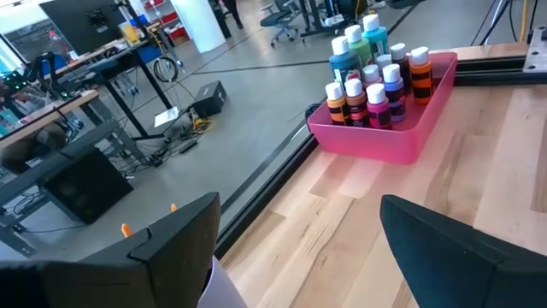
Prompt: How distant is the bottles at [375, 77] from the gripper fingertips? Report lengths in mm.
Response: 446 mm

